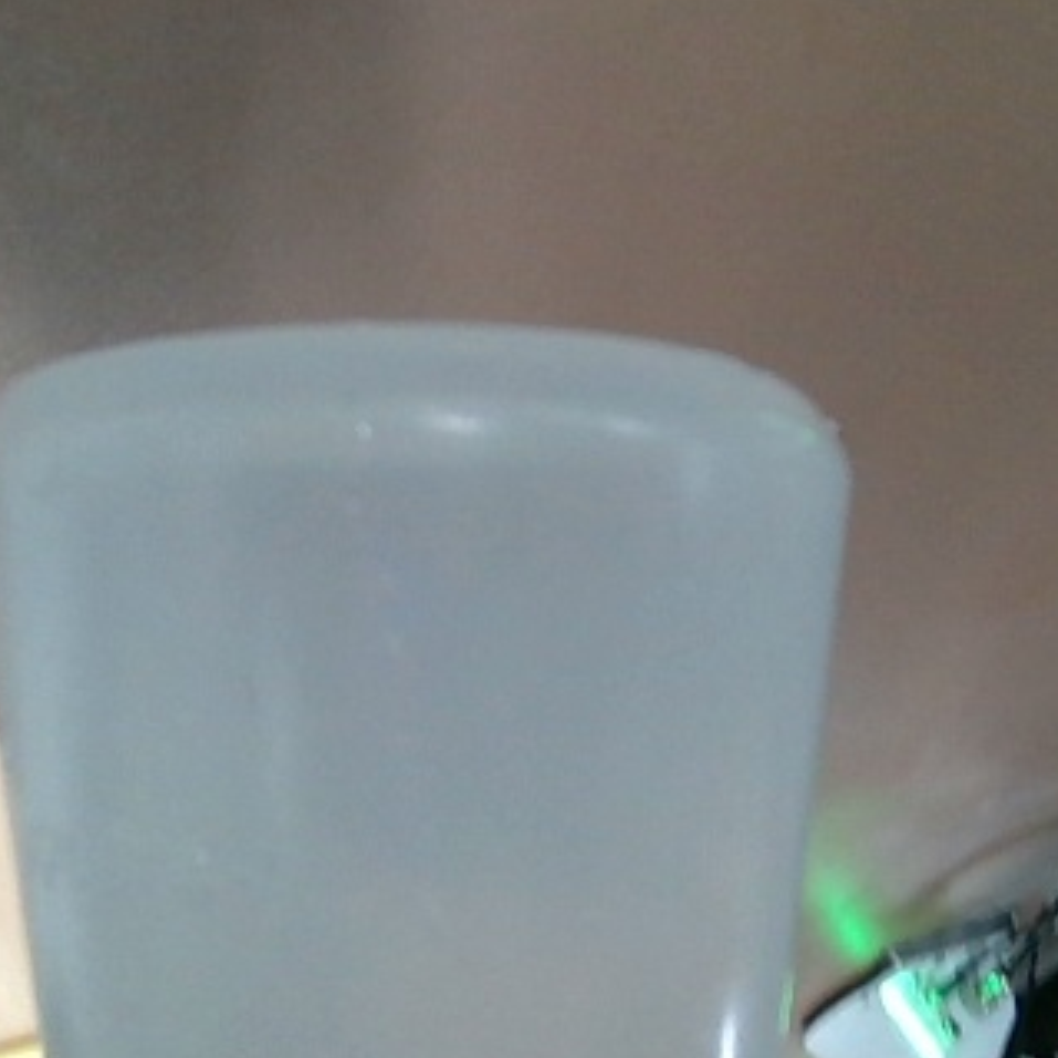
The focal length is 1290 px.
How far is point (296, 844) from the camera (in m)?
0.110
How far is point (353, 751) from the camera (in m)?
0.110
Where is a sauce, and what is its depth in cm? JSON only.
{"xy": [409, 907], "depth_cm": 11.1}
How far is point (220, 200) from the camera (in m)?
0.352
